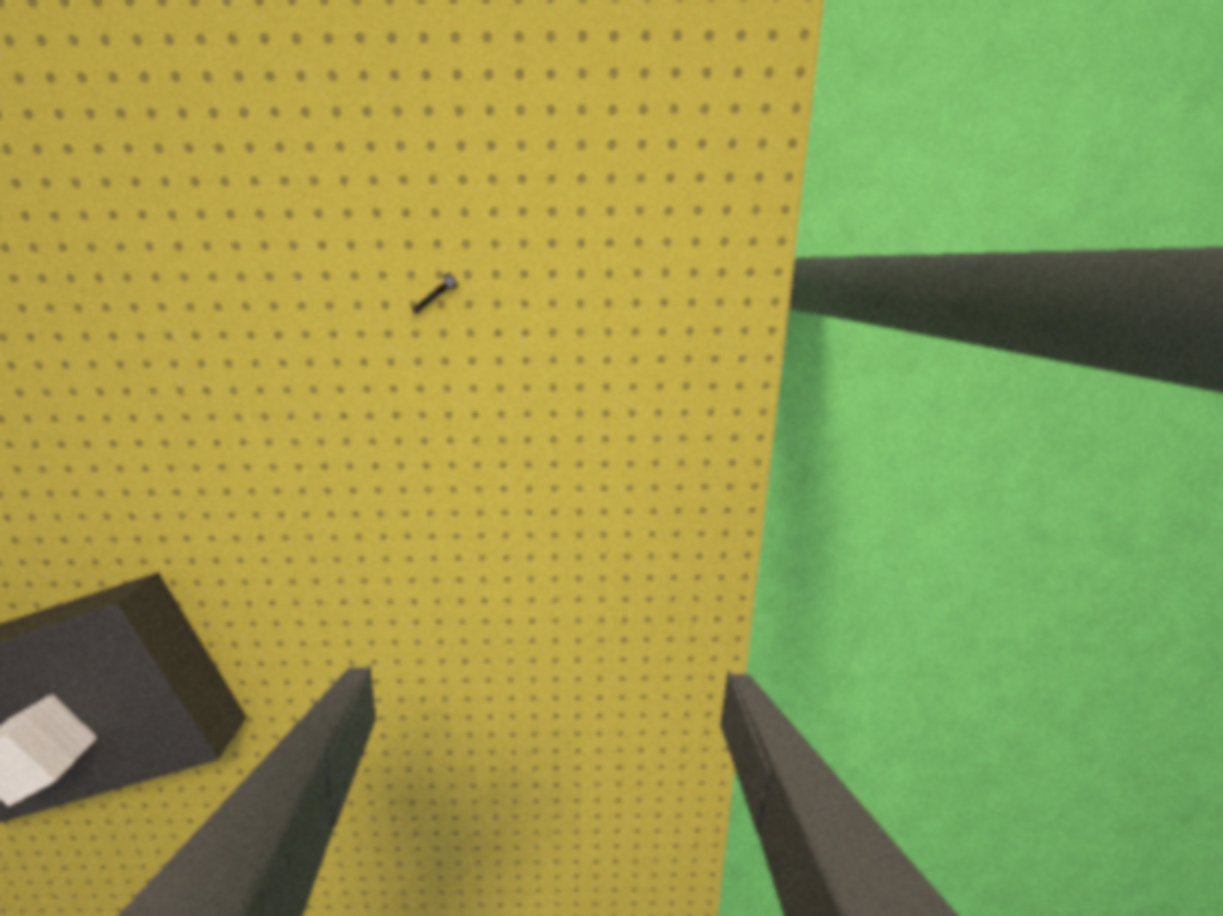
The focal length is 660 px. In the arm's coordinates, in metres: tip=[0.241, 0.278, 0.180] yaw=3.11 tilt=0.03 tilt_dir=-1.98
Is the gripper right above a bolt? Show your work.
Bolt: at (436, 292)
Where the gripper would land: (548, 424)
Gap right in the picture ~ -0.060 m
Gap up in the picture ~ 0.072 m
Picture right, in the arm's axes = (cos(yaw), sin(yaw)) = (cos(3.11), sin(3.11)) = (-1.000, 0.032)
Picture up, in the arm's axes = (-sin(yaw), cos(yaw)) = (-0.032, -1.000)
Move = gap right * picture right + gap up * picture up = -0.060 * (-1.000, 0.032) + 0.072 * (-0.032, -1.000) = (0.058, -0.074) m
New position = tip + move = (0.241, 0.278) + (0.058, -0.074) = (0.299, 0.204) m
Distance to move = sqrt(0.058**2 + (-0.074)**2) = 0.094 m
Lined up (within 0.02 m)? 0.094 >= 0.02, so no
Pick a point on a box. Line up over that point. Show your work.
Box: at (81, 662)
Where the gripper would land: (548, 424)
Gap right in the picture ~ -0.275 m
Gap up in the picture ~ -0.136 m
Picture right, in the arm's axes = (cos(yaw), sin(yaw)) = (cos(3.11), sin(3.11)) = (-1.000, 0.032)
Picture up, in the arm's axes = (-sin(yaw), cos(yaw)) = (-0.032, -1.000)
Move = gap right * picture right + gap up * picture up = -0.275 * (-1.000, 0.032) + (-0.136) * (-0.032, -1.000) = (0.279, 0.127) m
New position = tip + move = (0.241, 0.278) + (0.279, 0.127) = (0.520, 0.405) m
Distance to move = sqrt(0.279**2 + 0.127**2) = 0.307 m
Lined up before the move (within 0.02 m)? 0.307 >= 0.02, so no
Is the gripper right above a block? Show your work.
Block: at (29, 751)
Where the gripper would land: (548, 424)
Gap right in the picture ~ -0.290 m
Gap up in the picture ~ -0.171 m
Picture right, in the arm's axes = (cos(yaw), sin(yaw)) = (cos(3.11), sin(3.11)) = (-1.000, 0.032)
Picture up, in the arm's axes = (-sin(yaw), cos(yaw)) = (-0.032, -1.000)
Move = gap right * picture right + gap up * picture up = -0.290 * (-1.000, 0.032) + (-0.171) * (-0.032, -1.000) = (0.295, 0.162) m
New position = tip + move = (0.241, 0.278) + (0.295, 0.162) = (0.536, 0.440) m
Distance to move = sqrt(0.295**2 + 0.162**2) = 0.337 m
Lined up (within 0.02 m)? 0.337 >= 0.02, so no
